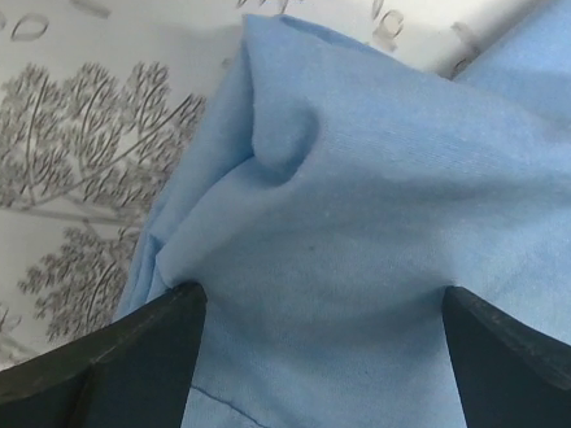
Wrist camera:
Tell me the distance between the camera and the spot at pixel (25, 49).
(1) 64 millimeters
(2) 506 millimeters
(3) 128 millimeters
(4) 255 millimeters
3
Has the spot at pixel (168, 345) got more than 230 millimeters of space between it and the camera?
(1) Yes
(2) No
2
Say which is nearer to the lens: the spot at pixel (550, 416) or the spot at pixel (526, 90).
(1) the spot at pixel (550, 416)
(2) the spot at pixel (526, 90)
1
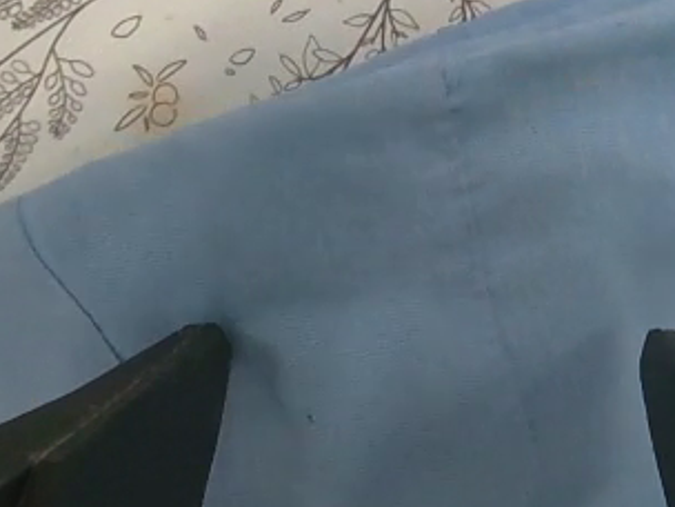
Tell me the distance between the camera and the spot at pixel (331, 121).
(1) 727 millimeters
(2) 159 millimeters
(3) 340 millimeters
(4) 75 millimeters
2
Has the spot at pixel (485, 485) got more than 70 millimeters of space between it and the camera?
(1) Yes
(2) No
1
Say which is nearer to the lens: the spot at pixel (105, 112) or the spot at pixel (103, 456).
(1) the spot at pixel (105, 112)
(2) the spot at pixel (103, 456)
2
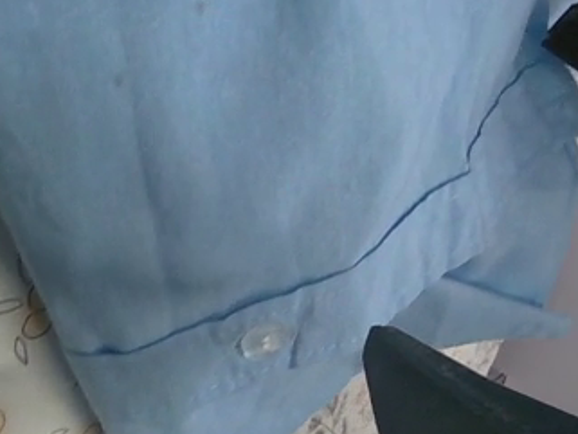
Tell me the distance between the camera and the spot at pixel (45, 386).
(1) 170 millimeters
(2) 87 millimeters
1
Has the spot at pixel (44, 42) got more than 190 millimeters of space between it and the camera?
(1) No
(2) Yes
1
Say which is nearer to the lens: the spot at pixel (458, 168) or the spot at pixel (305, 31).
(1) the spot at pixel (305, 31)
(2) the spot at pixel (458, 168)
1
